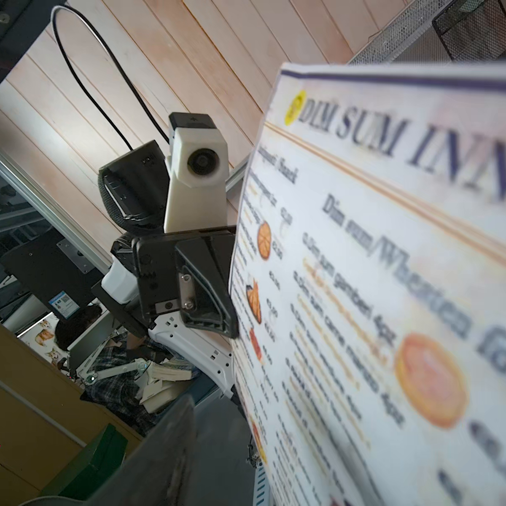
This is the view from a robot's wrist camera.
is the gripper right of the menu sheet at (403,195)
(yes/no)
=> no
